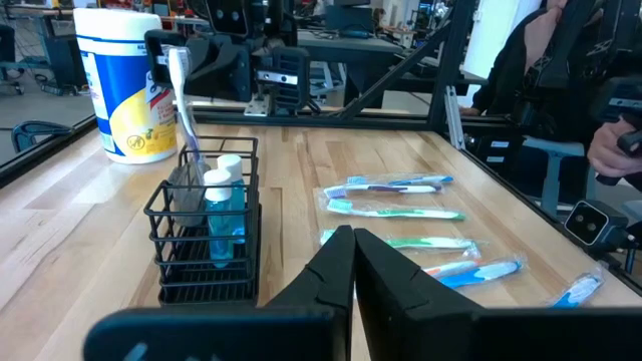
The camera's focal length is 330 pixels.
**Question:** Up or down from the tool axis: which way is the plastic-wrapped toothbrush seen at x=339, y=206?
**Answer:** down

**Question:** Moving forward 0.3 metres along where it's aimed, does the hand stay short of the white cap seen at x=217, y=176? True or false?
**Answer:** false

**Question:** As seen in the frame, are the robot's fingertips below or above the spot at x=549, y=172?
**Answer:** below

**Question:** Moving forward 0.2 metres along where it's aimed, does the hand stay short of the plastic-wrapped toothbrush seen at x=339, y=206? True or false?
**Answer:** true

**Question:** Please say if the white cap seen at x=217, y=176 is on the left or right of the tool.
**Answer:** left

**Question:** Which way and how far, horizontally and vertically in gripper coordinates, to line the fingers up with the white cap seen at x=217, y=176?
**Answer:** left by 0.098 metres, then down by 0.031 metres

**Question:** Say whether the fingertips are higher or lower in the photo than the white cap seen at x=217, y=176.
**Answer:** lower

